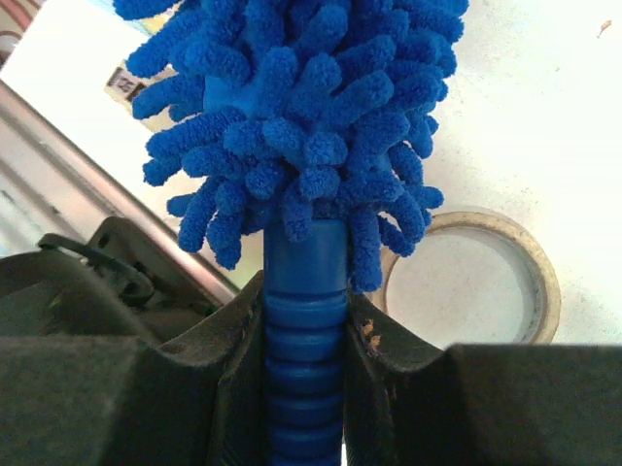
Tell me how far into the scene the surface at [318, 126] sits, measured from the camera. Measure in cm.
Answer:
8.8 centimetres
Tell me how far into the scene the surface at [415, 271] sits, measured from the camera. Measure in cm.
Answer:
21.2 centimetres
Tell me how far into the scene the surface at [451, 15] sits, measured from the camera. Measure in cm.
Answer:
9.7 centimetres
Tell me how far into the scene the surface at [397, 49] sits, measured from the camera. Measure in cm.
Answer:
9.0 centimetres
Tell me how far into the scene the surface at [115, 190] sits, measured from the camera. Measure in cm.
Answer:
25.9 centimetres
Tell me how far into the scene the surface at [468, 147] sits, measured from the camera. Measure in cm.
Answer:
21.1 centimetres
